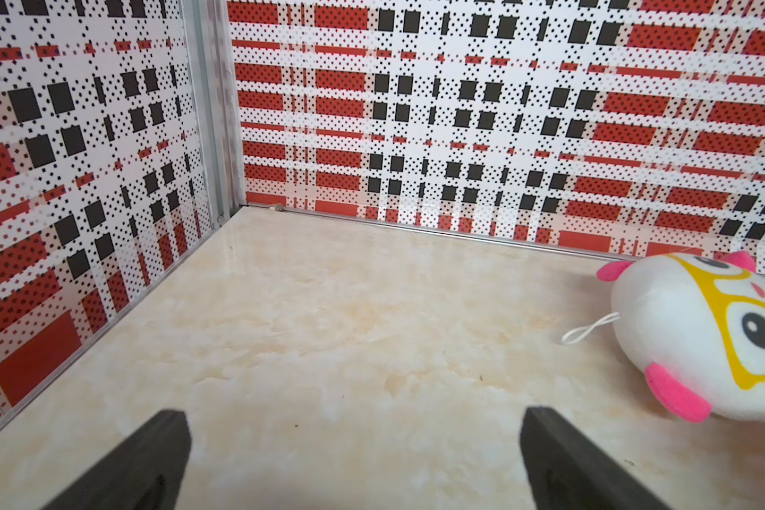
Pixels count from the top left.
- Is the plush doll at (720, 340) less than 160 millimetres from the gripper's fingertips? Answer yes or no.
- no
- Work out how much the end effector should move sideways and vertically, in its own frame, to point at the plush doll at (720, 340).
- 248 millimetres to the right and 87 millimetres down
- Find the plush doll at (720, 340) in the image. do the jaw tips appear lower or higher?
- lower
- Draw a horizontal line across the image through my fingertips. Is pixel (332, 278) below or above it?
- above
